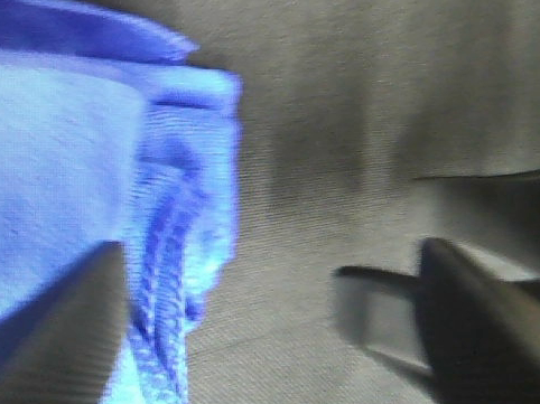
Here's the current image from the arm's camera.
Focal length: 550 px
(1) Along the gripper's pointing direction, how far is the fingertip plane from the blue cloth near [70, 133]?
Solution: 0.067m
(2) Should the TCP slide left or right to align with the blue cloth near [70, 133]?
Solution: left
